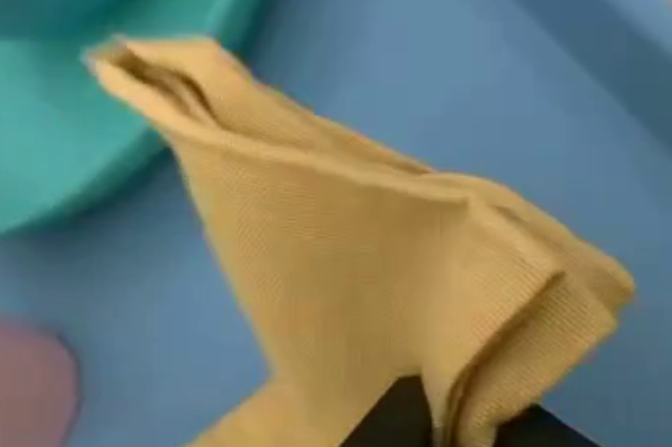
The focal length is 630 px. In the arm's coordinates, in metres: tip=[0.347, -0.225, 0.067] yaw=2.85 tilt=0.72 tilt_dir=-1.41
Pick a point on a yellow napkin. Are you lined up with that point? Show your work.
Yellow napkin: at (485, 387)
Going straight down, the gripper lands at: (440, 395)
Error right in the picture ≈ 0.013 m
Error up in the picture ≈ -0.002 m
Picture right, in the arm's axes = (cos(yaw), sin(yaw)) = (cos(2.85), sin(2.85)) = (-0.958, 0.287)
Picture up, in the arm's axes = (-sin(yaw), cos(yaw)) = (-0.287, -0.958)
Move = error right × picture right + error up × picture up = 0.013 × (-0.958, 0.287) + (-0.002) × (-0.287, -0.958) = (-0.012, 0.006) m
Target = tip + move = (0.347, -0.225) + (-0.012, 0.006) = (0.335, -0.219) m
Length of the move = √((-0.012)² + 0.006²) = 0.013 m
Lined up (within 0.02 m)? 0.013 < 0.02, so yes
